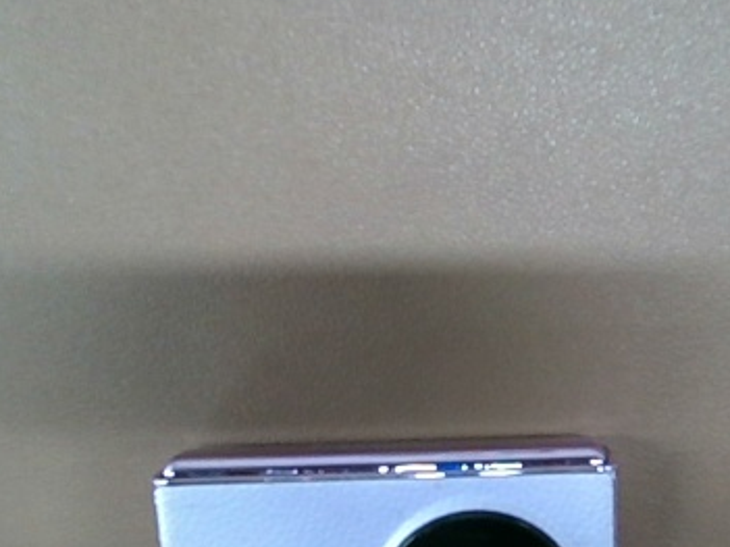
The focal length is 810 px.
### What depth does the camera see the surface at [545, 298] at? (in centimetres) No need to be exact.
13

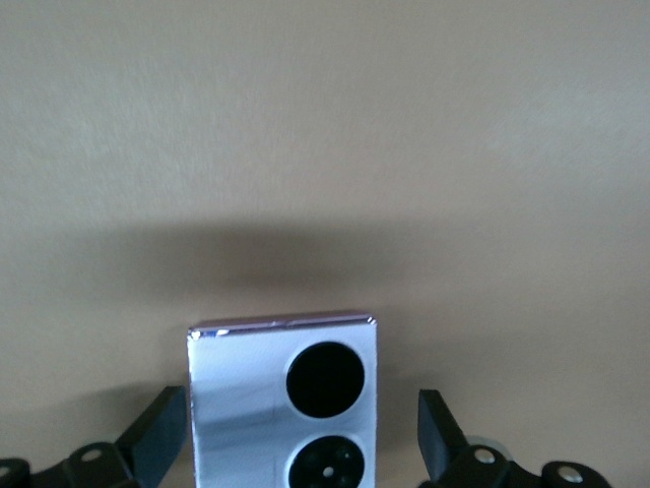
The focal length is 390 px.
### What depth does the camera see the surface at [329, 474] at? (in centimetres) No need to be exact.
16

